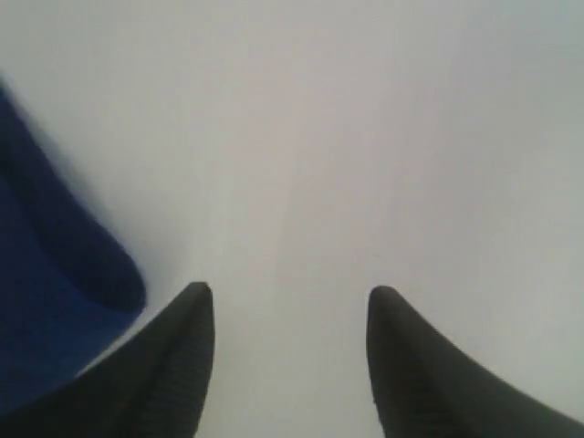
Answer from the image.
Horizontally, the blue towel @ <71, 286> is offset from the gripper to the left.
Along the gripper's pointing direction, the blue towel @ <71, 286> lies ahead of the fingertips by 4 centimeters.
